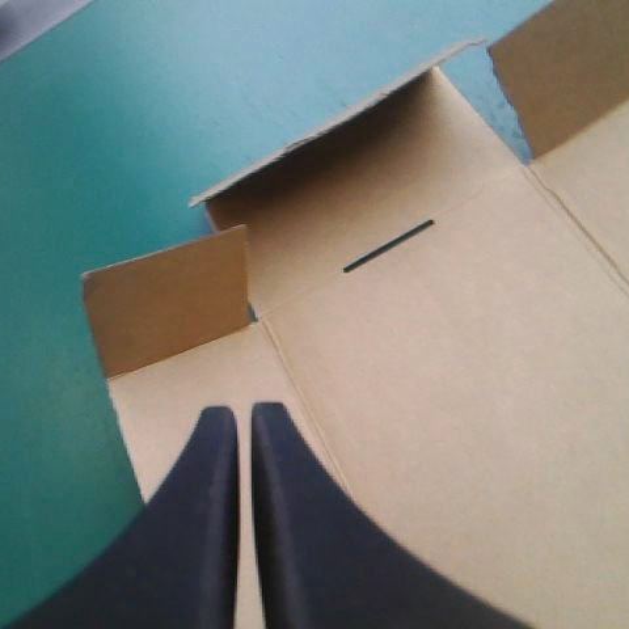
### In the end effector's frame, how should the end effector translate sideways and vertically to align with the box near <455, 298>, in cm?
Right 12.6 cm, down 6.8 cm

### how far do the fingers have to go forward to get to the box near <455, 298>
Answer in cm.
24.2 cm

